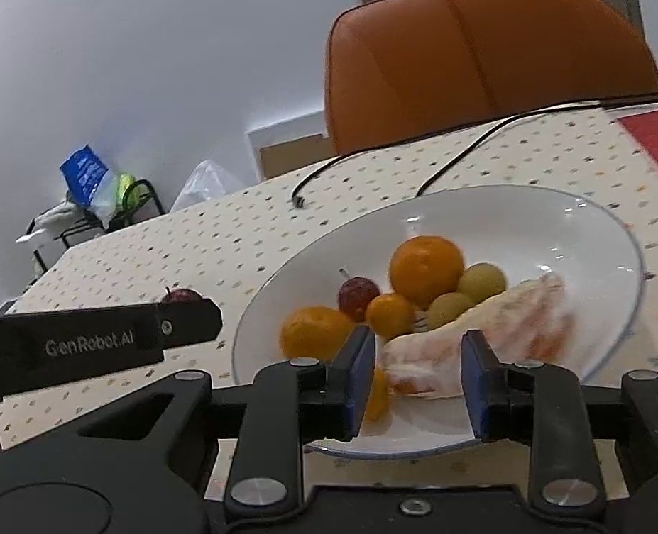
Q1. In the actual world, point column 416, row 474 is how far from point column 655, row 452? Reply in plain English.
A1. Just about 16.3 centimeters.

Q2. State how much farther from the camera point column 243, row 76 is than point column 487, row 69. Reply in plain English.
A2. 106.9 centimeters farther.

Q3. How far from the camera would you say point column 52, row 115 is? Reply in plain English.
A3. That's 195.7 centimeters.

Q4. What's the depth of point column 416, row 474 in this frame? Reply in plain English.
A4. The depth is 21.1 centimeters.

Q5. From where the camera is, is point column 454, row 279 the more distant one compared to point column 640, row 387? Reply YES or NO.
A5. YES.

